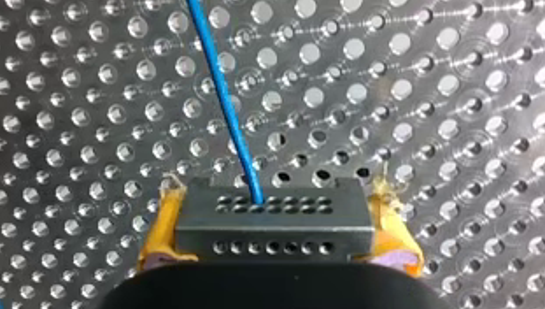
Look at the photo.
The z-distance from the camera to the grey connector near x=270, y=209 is 12.5cm.
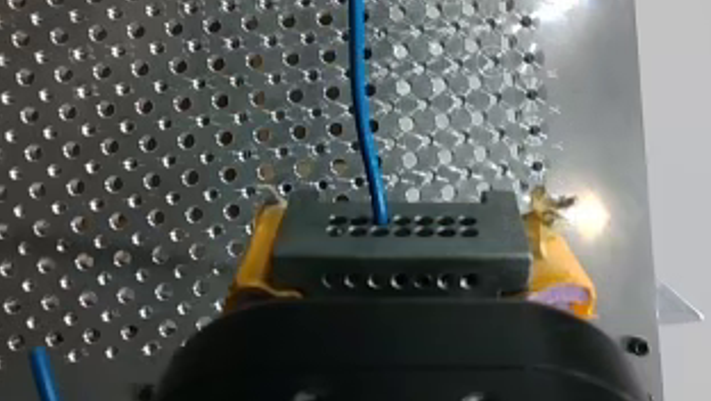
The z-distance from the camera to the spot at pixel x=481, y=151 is 37.6cm.
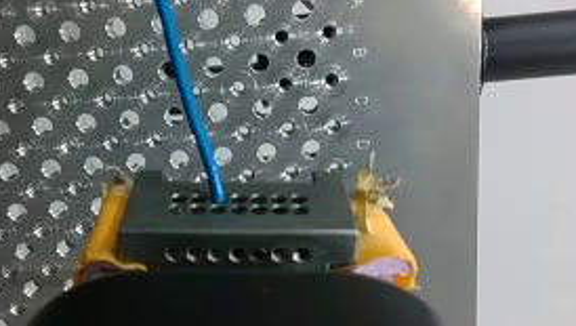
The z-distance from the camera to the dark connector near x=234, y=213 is 12.0cm.
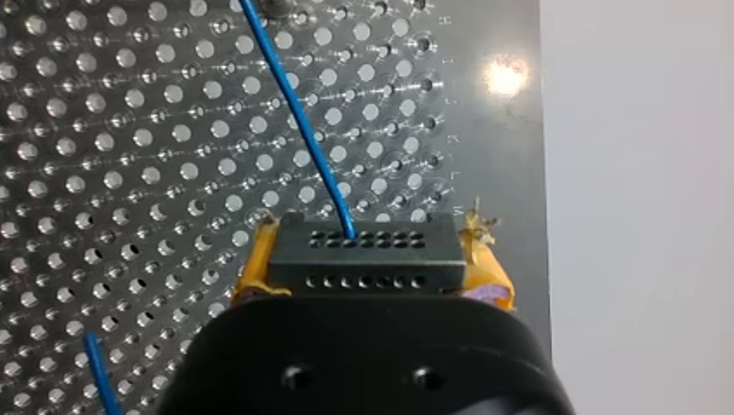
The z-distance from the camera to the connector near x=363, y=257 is 11.9cm.
